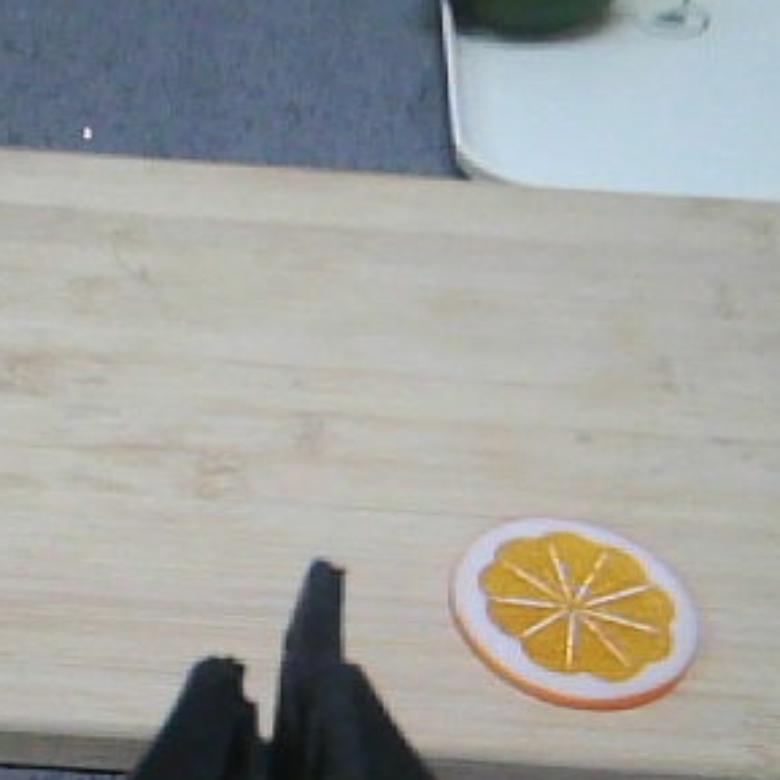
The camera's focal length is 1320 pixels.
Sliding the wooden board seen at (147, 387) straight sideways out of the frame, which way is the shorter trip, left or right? Left.
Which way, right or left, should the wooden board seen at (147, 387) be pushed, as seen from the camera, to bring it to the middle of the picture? Right.
